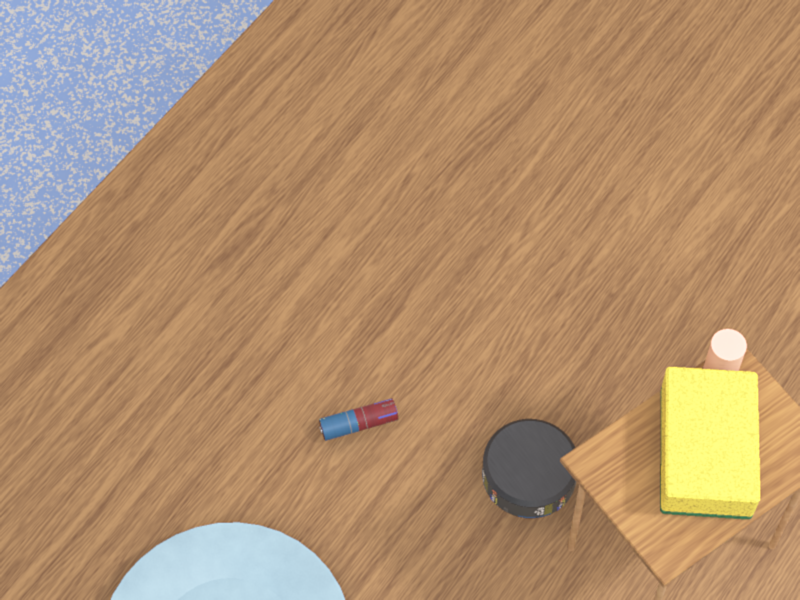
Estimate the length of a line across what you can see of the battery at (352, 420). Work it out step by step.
Physical size ≈ 7.2 cm
Endpoints: (320, 430), (396, 408)
Size in the image = √((396 − 320)² + (430 − 408)²) = 79 px
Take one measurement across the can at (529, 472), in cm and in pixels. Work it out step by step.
Physical size ≈ 8.8 cm
Endpoints: (529, 419), (529, 517)
Size in the image = 517 − 419 = 98 px
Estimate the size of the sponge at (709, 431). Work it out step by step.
Physical size ≈ 11.4 cm
Endpoints: (709, 369), (709, 516)
Size in the image = 516 − 369 = 147 px
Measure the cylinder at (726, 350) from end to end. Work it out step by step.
Physical size ≈ 3.2 cm
Endpoints: (721, 369), (733, 330)
Size in the image = √((733 − 721)² + (369 − 330)²) = 41 px
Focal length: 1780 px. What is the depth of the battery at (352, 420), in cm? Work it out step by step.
Distance = focal length × physical size / size in the image = 1780 × 7.2 / 79 = 162.2 cm
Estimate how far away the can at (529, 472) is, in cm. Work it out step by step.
Distance = focal length × physical size / size in the image = 1780 × 8.8 / 98 = 159.8 cm
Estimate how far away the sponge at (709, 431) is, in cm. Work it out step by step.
Distance = focal length × physical size / size in the image = 1780 × 11.4 / 147 = 138.0 cm
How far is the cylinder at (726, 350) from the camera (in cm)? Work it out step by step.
Distance = focal length × physical size / size in the image = 1780 × 3.2 / 41 = 138.9 cm
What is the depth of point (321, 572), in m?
1.545
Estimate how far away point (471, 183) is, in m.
1.750
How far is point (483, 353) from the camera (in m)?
1.662
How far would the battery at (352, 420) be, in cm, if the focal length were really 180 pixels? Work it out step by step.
Distance = focal length × physical size / size in the image = 180 × 7.2 / 79 = 16.4 cm
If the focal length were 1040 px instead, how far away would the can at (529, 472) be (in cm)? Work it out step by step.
Distance = focal length × physical size / size in the image = 1040 × 8.8 / 98 = 93.4 cm
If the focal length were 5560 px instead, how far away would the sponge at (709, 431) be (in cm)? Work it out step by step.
Distance = focal length × physical size / size in the image = 5560 × 11.4 / 147 = 431.2 cm
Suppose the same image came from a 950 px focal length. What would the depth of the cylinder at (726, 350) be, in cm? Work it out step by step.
Distance = focal length × physical size / size in the image = 950 × 3.2 / 41 = 74.1 cm
